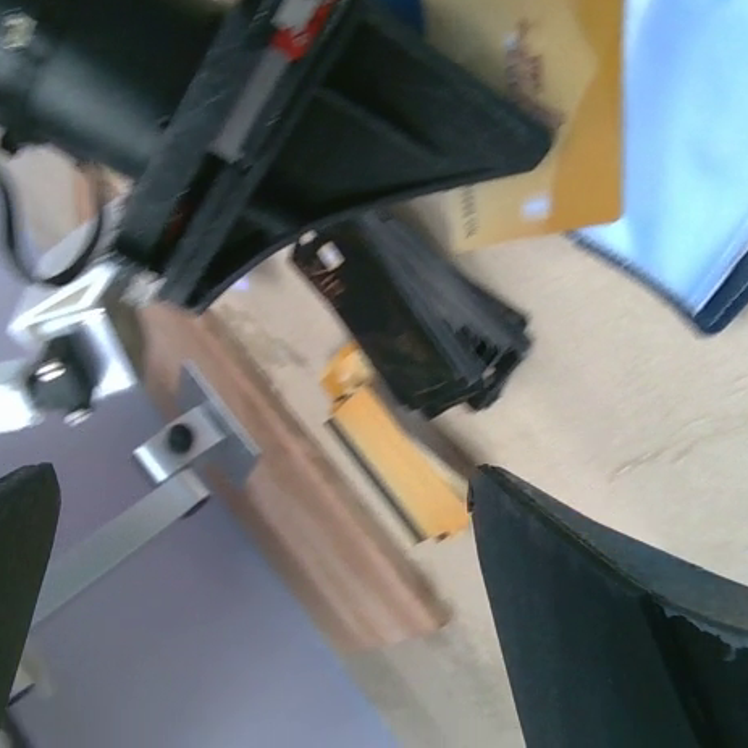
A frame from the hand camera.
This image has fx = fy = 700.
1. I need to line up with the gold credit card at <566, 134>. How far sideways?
9.1 centimeters right.
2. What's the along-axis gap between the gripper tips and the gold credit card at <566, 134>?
About 11.4 centimeters along the axis.
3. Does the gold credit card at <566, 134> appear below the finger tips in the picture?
No.
